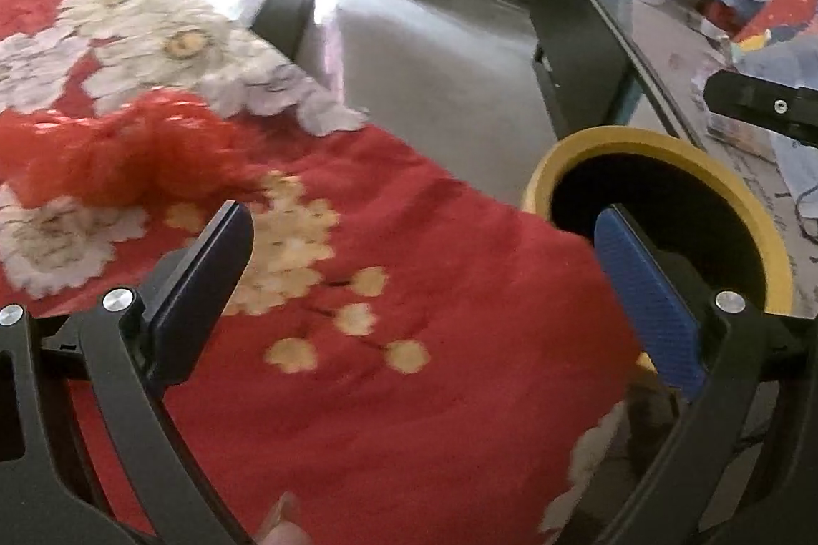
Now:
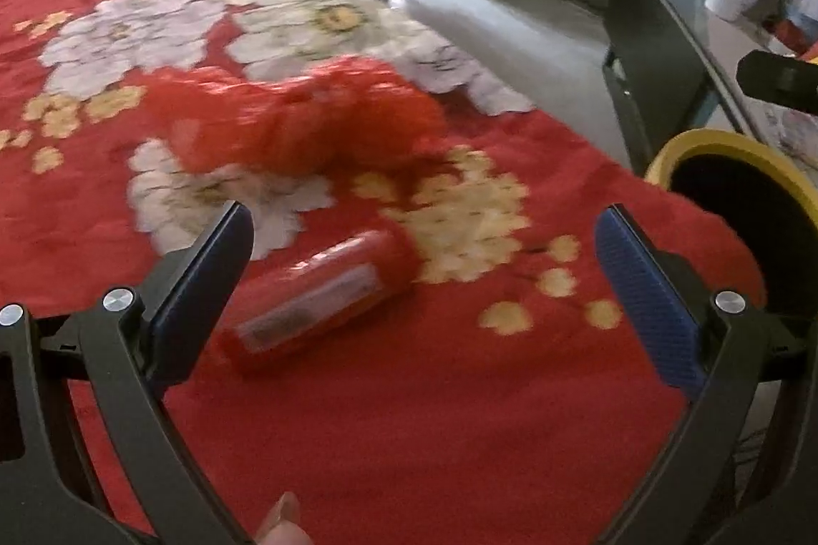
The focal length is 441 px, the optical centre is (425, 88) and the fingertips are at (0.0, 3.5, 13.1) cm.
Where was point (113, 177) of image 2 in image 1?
out of view
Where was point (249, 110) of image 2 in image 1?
[69, 147]
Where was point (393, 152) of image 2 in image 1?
[195, 183]
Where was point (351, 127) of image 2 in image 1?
[153, 160]
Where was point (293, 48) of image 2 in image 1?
[138, 80]
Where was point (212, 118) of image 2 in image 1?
[39, 157]
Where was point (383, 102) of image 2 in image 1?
[172, 135]
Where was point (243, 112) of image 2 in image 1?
[65, 150]
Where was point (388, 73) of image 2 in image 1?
[185, 104]
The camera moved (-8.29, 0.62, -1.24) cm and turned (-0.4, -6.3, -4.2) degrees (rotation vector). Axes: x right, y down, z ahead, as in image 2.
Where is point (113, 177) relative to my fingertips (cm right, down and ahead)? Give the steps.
Match in image 1: out of view, so can't triangulate
Depth ~ 19.4 cm
Right of the camera ~ -17.1 cm
Down from the camera ~ 4.9 cm
Offset = (right, down, depth) - fingertips = (-17.1, 4.9, 19.4) - (0.0, 3.5, 13.1) = (-17.1, 1.4, 6.3) cm
Would the fingertips close on that exact spot? no
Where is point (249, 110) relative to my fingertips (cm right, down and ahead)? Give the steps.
Match in image 1: (69, 147)
Lens distortion: too large to triangulate
Depth ~ 20.6 cm
Right of the camera ~ -8.7 cm
Down from the camera ~ 1.1 cm
Offset = (right, down, depth) - fingertips = (-8.7, 1.1, 20.6) - (0.0, 3.5, 13.1) = (-8.7, -2.4, 7.5) cm
Would the fingertips close on that exact spot? no
